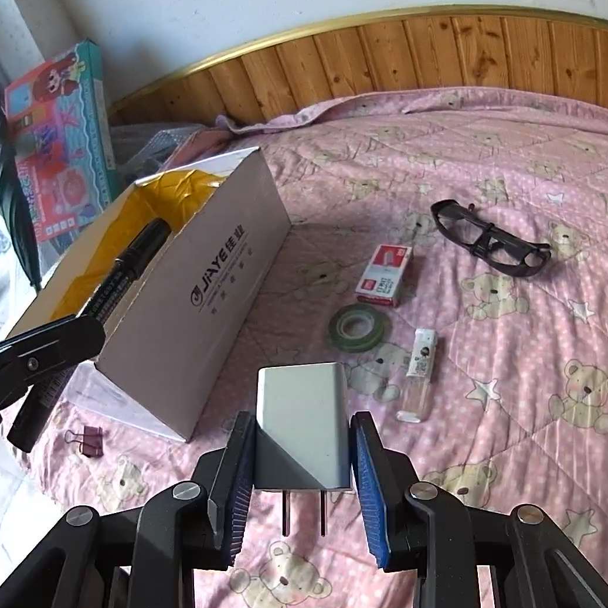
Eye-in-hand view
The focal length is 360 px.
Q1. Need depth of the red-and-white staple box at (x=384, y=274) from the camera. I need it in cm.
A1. About 33.5 cm

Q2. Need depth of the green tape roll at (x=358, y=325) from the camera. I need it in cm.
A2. About 31.8 cm

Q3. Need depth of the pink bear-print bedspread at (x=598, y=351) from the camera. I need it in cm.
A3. About 22.3 cm

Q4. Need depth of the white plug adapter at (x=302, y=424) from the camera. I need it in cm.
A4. About 11.1 cm

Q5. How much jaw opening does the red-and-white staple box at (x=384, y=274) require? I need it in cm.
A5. About 3.8 cm

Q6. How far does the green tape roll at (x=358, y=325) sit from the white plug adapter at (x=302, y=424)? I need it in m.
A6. About 0.216 m

